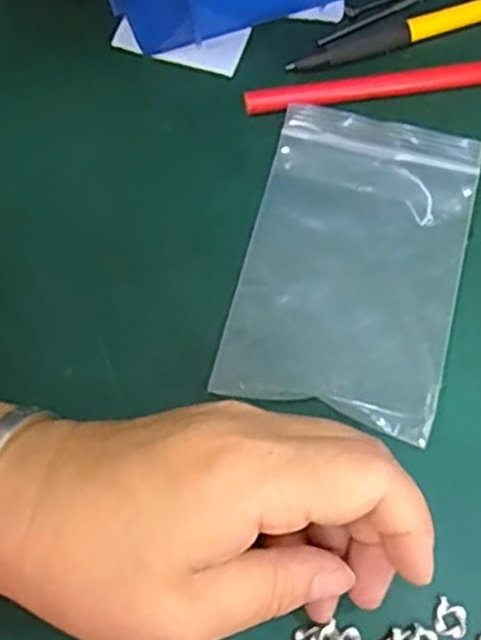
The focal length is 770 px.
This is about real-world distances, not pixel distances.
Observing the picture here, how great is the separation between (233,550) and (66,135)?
0.188 m

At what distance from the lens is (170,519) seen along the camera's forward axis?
19.8cm

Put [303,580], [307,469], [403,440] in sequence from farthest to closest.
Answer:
1. [403,440]
2. [303,580]
3. [307,469]

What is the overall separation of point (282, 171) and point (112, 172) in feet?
0.223

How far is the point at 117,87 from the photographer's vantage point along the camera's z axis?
32.1cm

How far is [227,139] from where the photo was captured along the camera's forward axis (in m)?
0.307

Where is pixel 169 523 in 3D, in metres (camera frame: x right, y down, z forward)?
(-0.018, 0.051, 0.198)

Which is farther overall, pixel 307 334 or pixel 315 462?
pixel 307 334

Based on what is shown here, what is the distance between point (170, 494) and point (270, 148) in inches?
6.15

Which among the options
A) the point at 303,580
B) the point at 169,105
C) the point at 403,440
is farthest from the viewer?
the point at 169,105

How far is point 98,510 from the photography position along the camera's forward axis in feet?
0.658

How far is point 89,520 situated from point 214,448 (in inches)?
1.41

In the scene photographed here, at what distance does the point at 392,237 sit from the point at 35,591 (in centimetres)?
17.3

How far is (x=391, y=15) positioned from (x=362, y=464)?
204 mm

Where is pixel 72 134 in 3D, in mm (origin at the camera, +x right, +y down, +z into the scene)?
(-68, -76, 316)

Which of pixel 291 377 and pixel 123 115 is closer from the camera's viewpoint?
pixel 291 377

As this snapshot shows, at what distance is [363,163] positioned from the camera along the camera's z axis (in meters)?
0.298

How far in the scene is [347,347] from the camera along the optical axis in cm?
27.5

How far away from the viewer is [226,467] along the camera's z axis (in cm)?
20.1

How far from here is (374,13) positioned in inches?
12.62

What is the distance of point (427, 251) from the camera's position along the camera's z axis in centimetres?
28.8

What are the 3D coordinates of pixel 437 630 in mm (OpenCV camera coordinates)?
(63, 100, 247)
